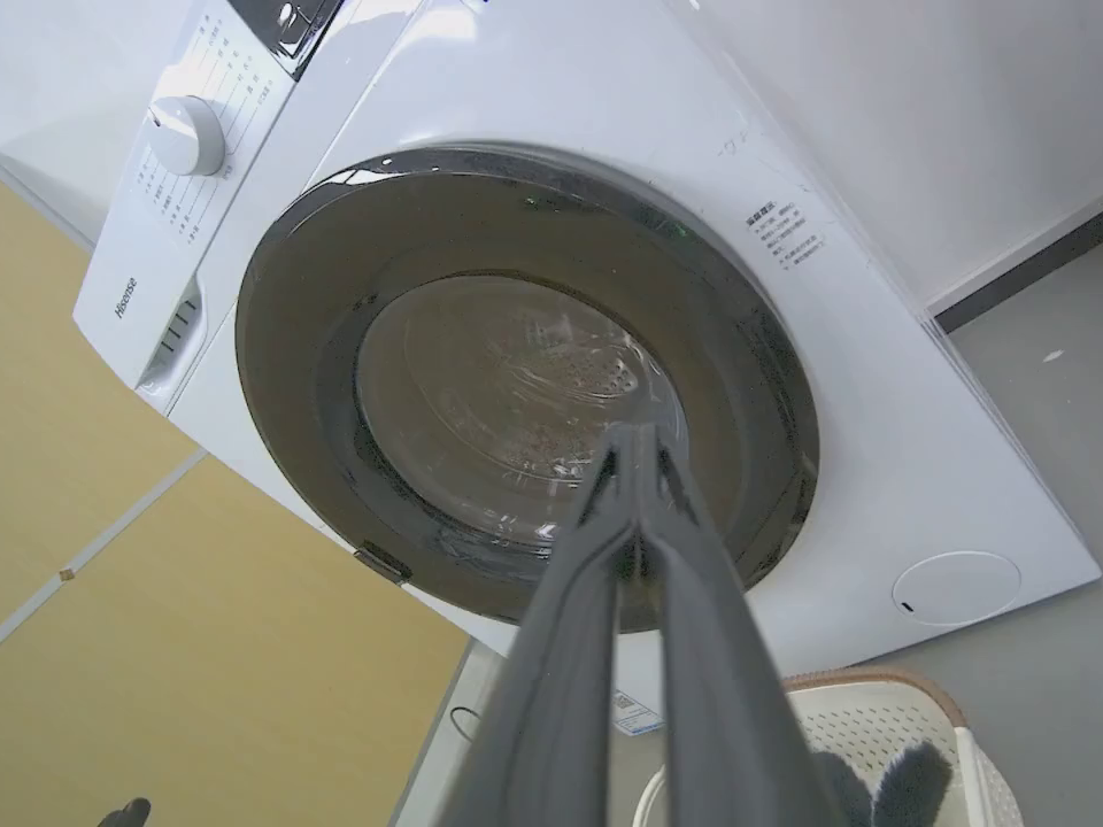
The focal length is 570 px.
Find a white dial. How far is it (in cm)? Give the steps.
Position in the image: (185, 133)
Opposite edges: (184, 95), (184, 176)
Size in the image = 176 - 95 = 81 px
True size ≈ 5.5 cm
Depth = focal length · true size / size in the image = 570 · 5.5 / 81 = 38.7 cm
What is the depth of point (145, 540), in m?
0.939
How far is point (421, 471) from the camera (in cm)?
57.8
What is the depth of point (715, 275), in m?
0.352
